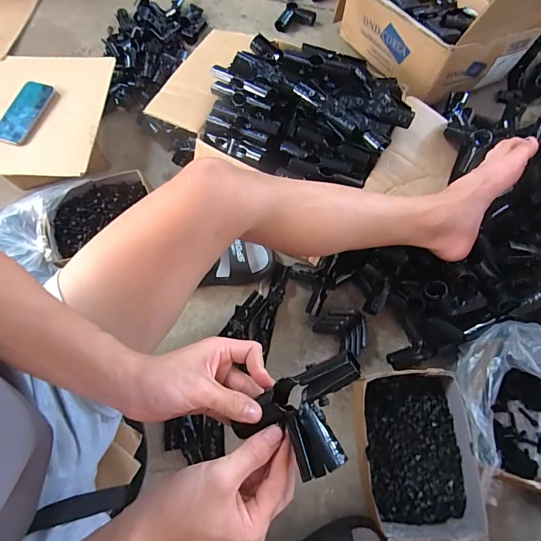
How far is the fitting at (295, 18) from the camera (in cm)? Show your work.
Opposite edges: (275, 20), (316, 20)
Physical span ≈ 10.5 cm
Span in pixels = 316 - 275 = 41 px
Focal length ≈ 370 px
Depth = focal length × physical span / span in pixels = 370 × 10.5 / 41 = 94.8 cm
